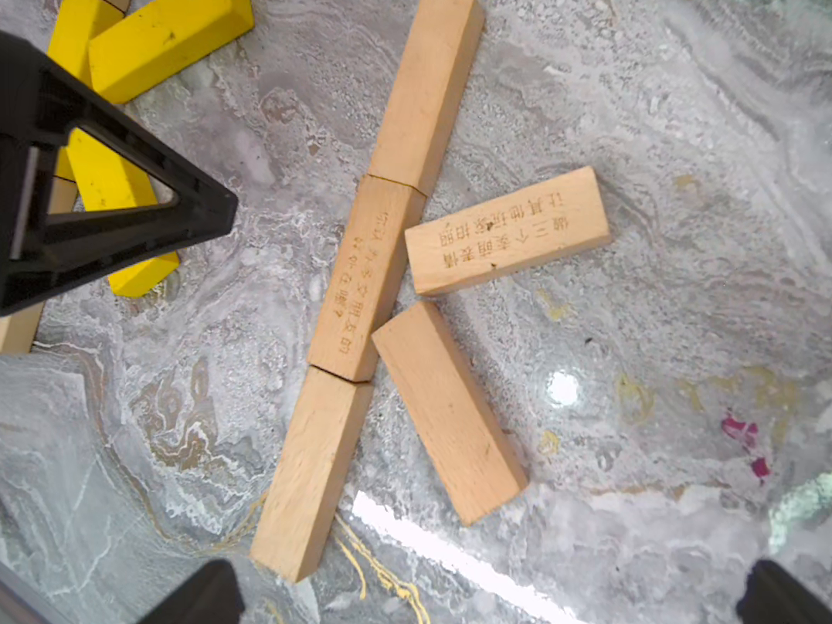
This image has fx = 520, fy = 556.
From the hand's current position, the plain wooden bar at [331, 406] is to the left.
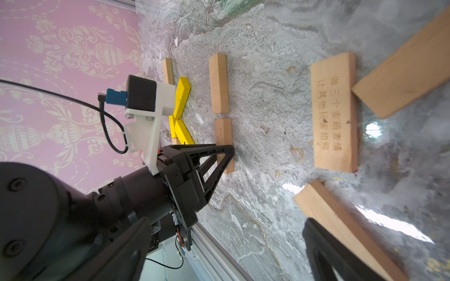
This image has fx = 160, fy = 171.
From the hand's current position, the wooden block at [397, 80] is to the right.
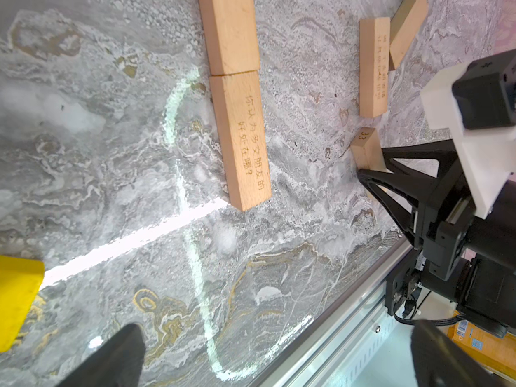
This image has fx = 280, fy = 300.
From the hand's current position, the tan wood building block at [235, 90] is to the left.
